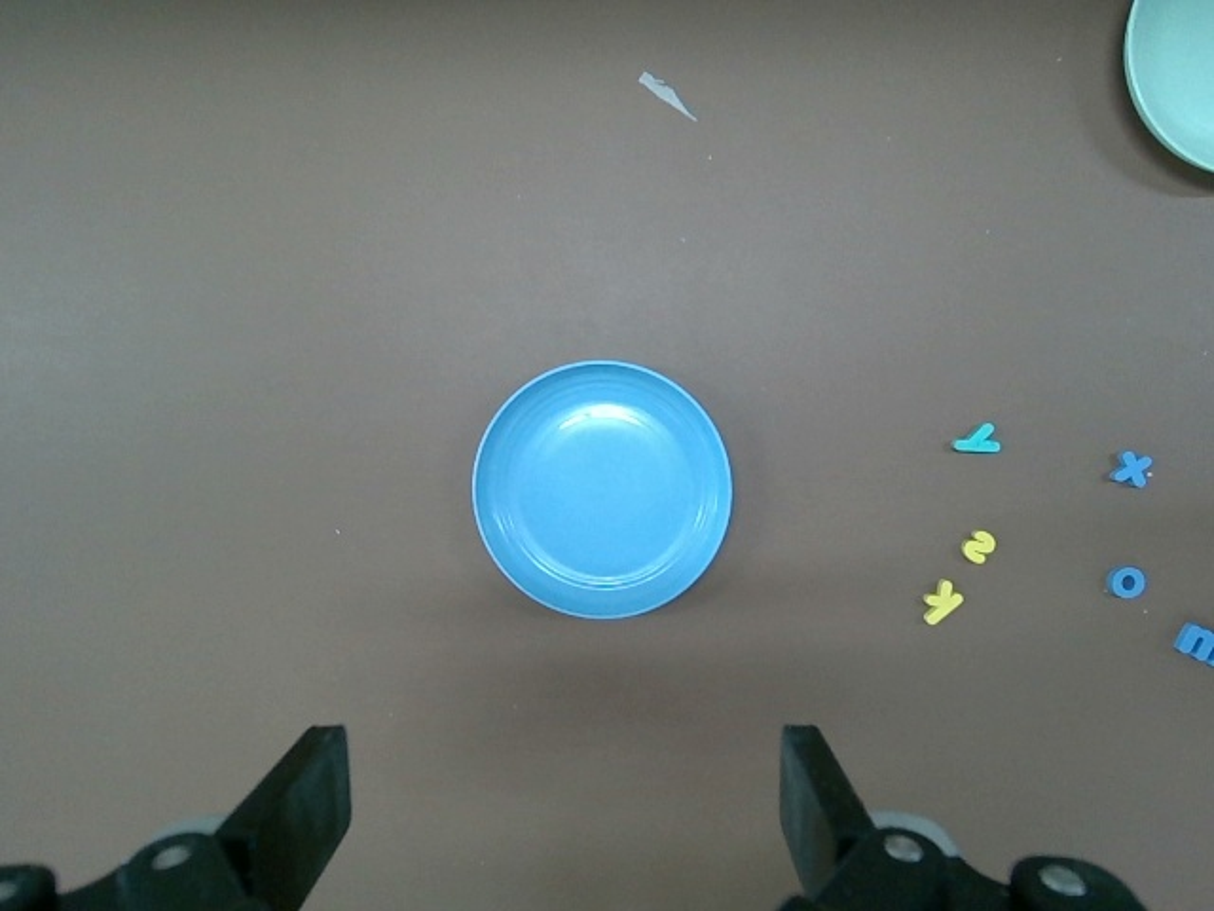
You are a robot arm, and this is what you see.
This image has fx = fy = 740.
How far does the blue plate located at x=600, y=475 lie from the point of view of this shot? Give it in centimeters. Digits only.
57.5
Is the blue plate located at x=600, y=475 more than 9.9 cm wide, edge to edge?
yep
